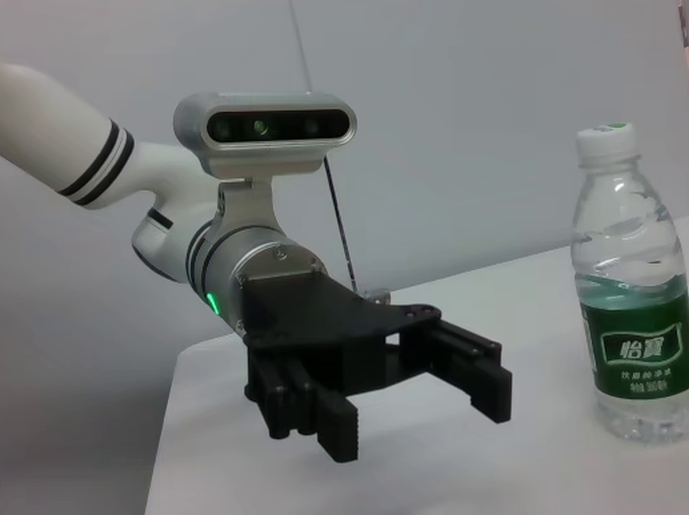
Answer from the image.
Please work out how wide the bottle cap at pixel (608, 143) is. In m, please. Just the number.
0.022

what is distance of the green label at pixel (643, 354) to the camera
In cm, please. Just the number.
44.5

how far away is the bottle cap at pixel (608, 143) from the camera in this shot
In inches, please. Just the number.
17.2

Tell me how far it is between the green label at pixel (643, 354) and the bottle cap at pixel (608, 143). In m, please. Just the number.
0.118

